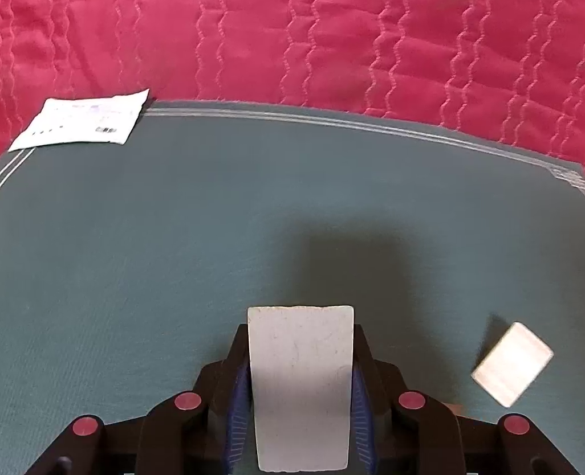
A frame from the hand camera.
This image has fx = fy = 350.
**Question:** How far off is the spot at pixel 506,200 from whoever took this picture? In metres, please.
**Answer:** 0.302 m

**Question:** Please report the distance between the lens and the spot at pixel 316,332. In metres, please.
**Answer:** 0.097 m

**Question:** I'd like to know which is nearer the camera: the spot at pixel 29,80 or the spot at pixel 159,226.
**Answer:** the spot at pixel 159,226

**Question:** Is the distance from the camera to the spot at pixel 73,279 smaller than the distance from the camera to the spot at pixel 104,232? Return a boolean.
**Answer:** true

**Question:** How much distance separates the camera from the spot at pixel 561,291? In metres, please.
**Answer:** 0.216 m

**Question:** Compute the norm of the vector from the spot at pixel 73,279 to the spot at pixel 561,291. In metres, please.
**Answer:** 0.346 m

**Question:** What is the true 3D distance from the spot at pixel 316,332 to the spot at pixel 159,226? In metres, please.
**Answer:** 0.161 m

